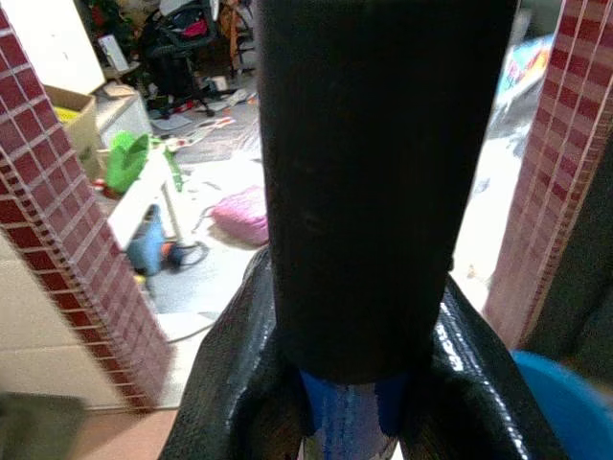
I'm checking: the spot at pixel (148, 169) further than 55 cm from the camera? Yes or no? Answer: yes
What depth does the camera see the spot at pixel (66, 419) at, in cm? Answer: about 88.4 cm
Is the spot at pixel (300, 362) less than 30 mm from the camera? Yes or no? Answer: no
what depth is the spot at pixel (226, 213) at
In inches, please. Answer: about 52.6 in
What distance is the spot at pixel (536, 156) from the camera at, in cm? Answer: about 73.0 cm
